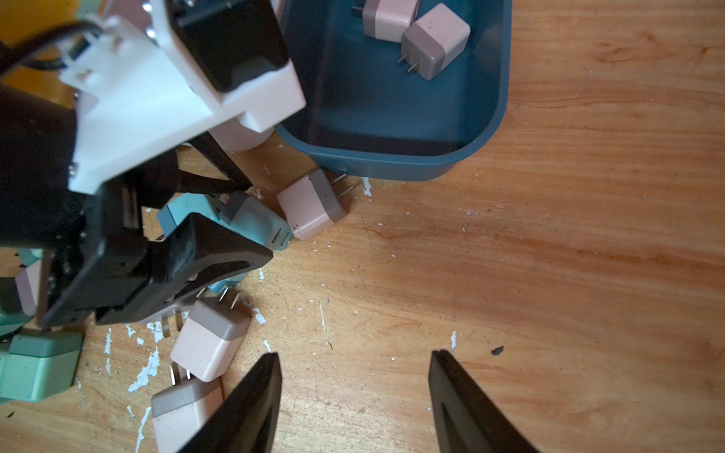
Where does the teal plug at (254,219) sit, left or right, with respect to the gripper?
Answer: Left
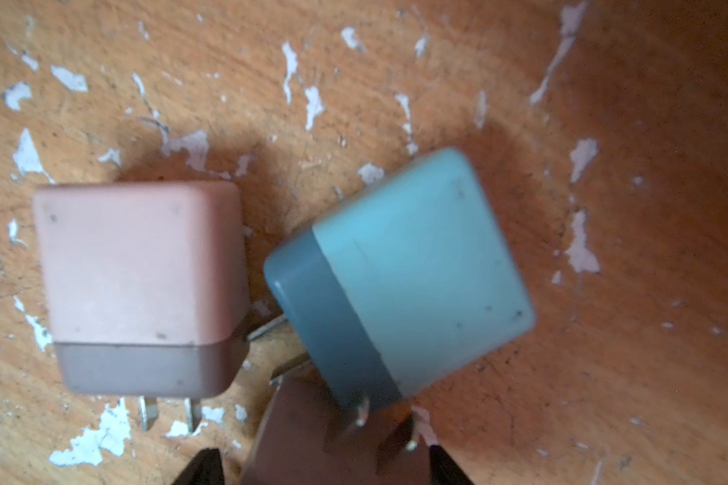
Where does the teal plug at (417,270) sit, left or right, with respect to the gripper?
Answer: Right
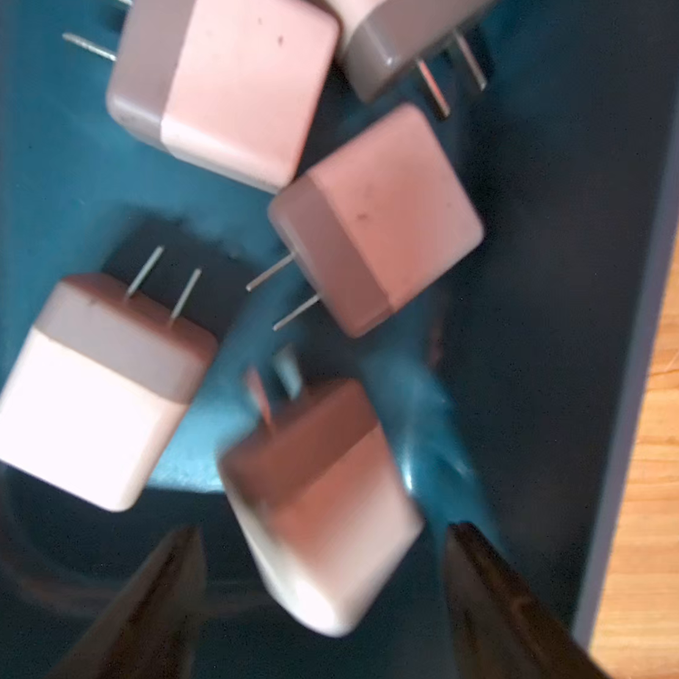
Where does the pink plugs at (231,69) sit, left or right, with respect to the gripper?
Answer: Left
